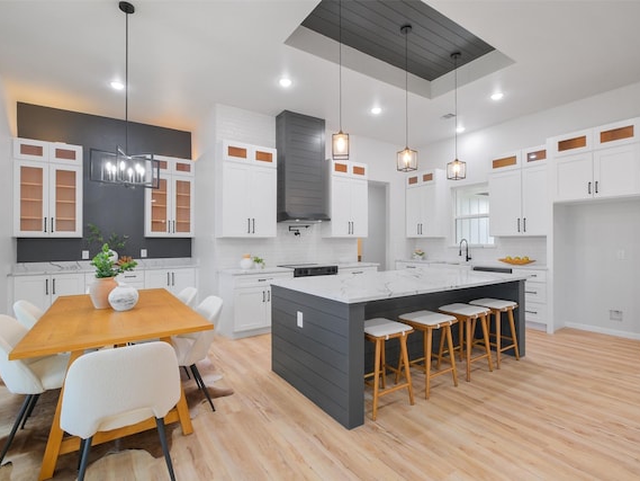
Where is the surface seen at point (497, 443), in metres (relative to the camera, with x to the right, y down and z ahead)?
(1.15, 1.31, 2.18)

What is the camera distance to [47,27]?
321cm

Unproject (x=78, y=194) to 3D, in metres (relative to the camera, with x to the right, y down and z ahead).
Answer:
(-3.47, -0.66, 4.87)

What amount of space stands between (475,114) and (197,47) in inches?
168

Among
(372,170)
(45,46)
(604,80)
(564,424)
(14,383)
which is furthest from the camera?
(372,170)

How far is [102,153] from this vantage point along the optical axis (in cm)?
300

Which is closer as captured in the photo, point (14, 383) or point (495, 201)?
point (14, 383)

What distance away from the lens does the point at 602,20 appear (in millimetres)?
3189

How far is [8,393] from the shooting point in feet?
9.57

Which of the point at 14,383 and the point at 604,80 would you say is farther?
the point at 604,80

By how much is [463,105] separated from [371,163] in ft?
6.90

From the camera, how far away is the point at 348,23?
3.71 meters

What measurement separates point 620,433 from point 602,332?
310 centimetres

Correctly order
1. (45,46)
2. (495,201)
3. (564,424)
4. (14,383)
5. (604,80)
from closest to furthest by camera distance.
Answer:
(14,383) → (564,424) → (45,46) → (604,80) → (495,201)

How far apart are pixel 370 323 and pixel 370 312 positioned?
36 cm

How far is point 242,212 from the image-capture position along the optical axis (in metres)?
4.88

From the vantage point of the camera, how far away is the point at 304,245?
588 cm

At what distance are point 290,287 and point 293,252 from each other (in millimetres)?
2762

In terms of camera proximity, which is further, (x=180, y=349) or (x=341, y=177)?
(x=341, y=177)

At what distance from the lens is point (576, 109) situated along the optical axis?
4.97 metres

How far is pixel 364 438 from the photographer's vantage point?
88.6 inches

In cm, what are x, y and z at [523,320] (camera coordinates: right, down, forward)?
(231, 91, 382)

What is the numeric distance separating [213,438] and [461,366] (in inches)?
98.9
